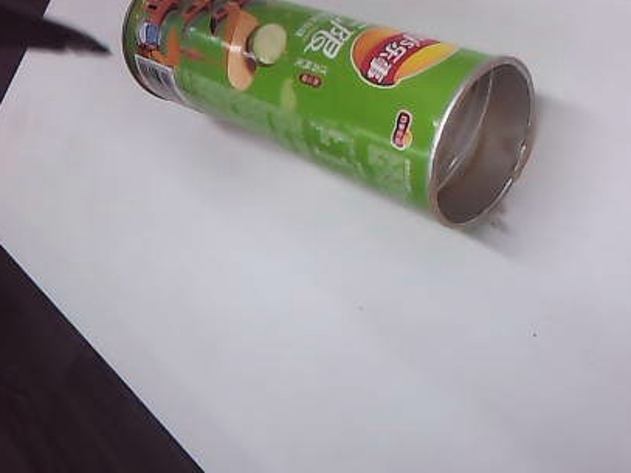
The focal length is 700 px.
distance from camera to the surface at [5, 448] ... 1.73 m
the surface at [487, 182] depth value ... 0.30 m
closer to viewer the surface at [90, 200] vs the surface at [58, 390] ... the surface at [90, 200]
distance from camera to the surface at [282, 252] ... 0.37 m
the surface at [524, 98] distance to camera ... 0.28 m
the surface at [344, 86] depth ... 0.27 m
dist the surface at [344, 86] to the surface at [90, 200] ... 0.26 m
